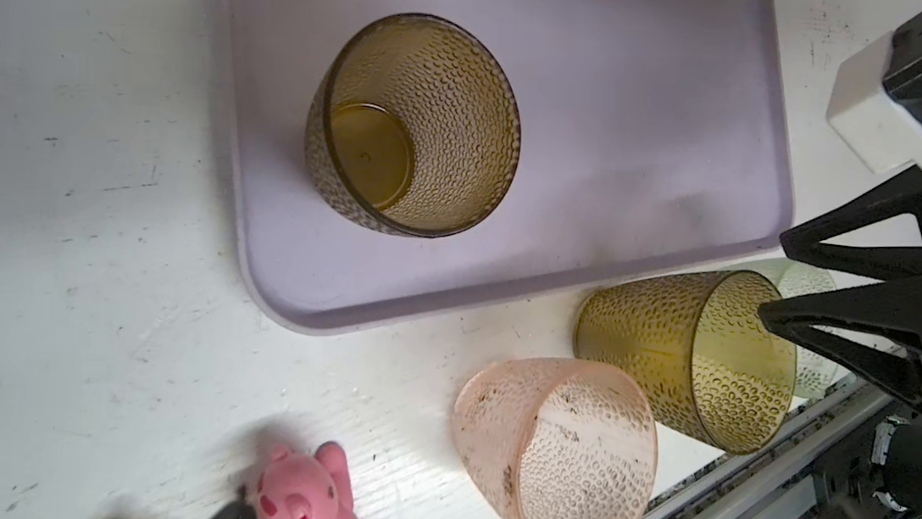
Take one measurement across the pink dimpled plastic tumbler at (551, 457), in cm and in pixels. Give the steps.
True span ≈ 7.7 cm
Edges: (493, 506), (637, 387)
Span in pixels = √((637 - 493)² + (506 - 387)²) = 187 px
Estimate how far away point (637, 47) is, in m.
0.371
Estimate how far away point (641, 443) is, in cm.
25.3
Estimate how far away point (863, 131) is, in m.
0.177
